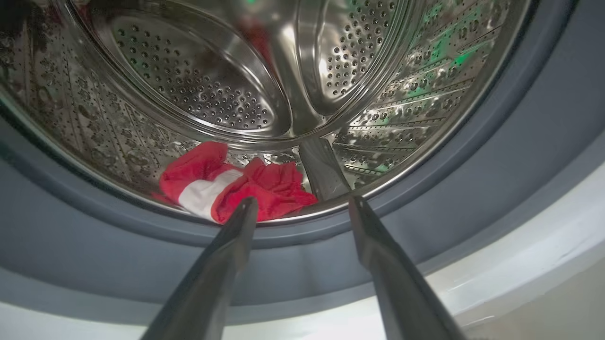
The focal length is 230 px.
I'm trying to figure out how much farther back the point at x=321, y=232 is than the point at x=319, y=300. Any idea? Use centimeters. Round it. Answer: around 4 centimetres
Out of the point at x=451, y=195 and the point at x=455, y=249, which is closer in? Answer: the point at x=455, y=249
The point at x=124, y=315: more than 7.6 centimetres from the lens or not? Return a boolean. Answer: true
